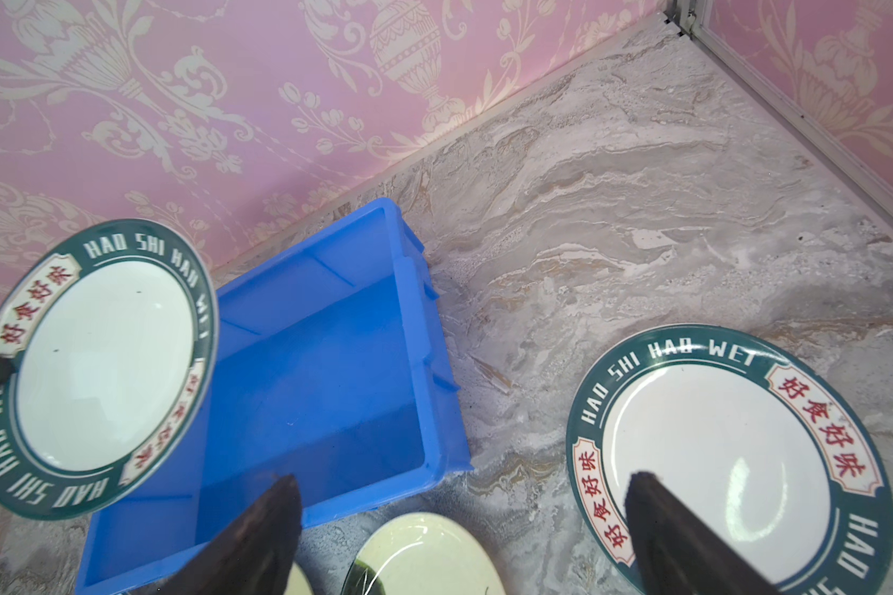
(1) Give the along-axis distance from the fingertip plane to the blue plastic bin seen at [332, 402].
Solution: approximately 9.3 in
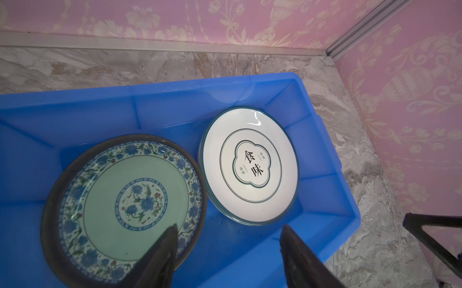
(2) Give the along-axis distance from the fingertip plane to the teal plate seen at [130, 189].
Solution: approximately 3.3 in
